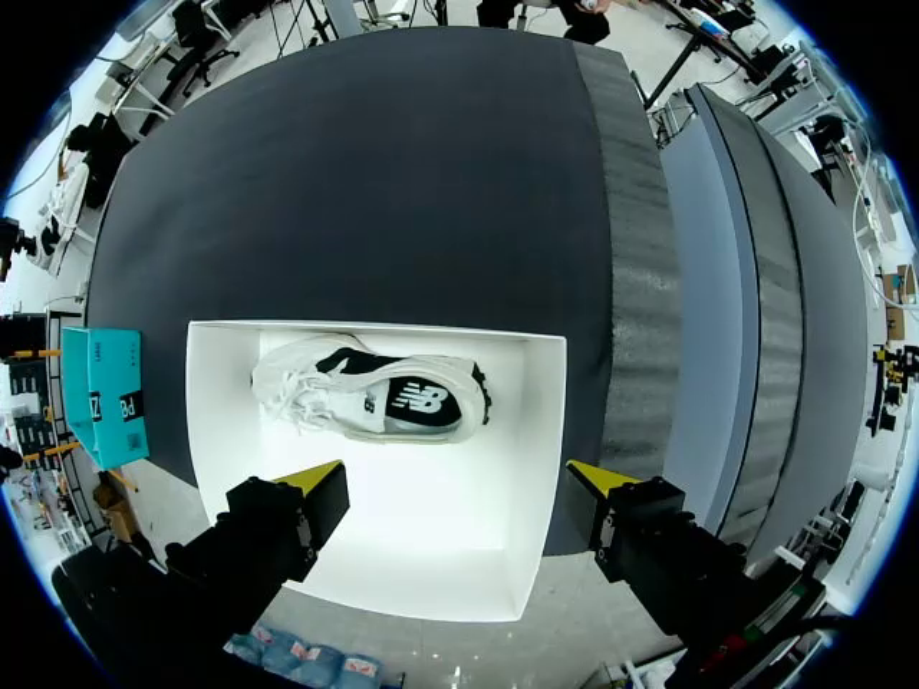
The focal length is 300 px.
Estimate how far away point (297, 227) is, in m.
0.368
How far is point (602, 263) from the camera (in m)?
0.358
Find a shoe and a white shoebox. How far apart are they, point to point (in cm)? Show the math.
Shoe: pixel (323, 381), depth ≈ 28.9 cm
White shoebox: pixel (438, 538), depth ≈ 36.6 cm
Gap in the image plane ≈ 25.6 cm
Depth gap = 36.6 − 28.9 = 7.7 cm
Distance = √(gap in the image plane² + depth gap²) = √(25.6² + 7.7²) = 26.7 cm
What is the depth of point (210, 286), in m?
0.374
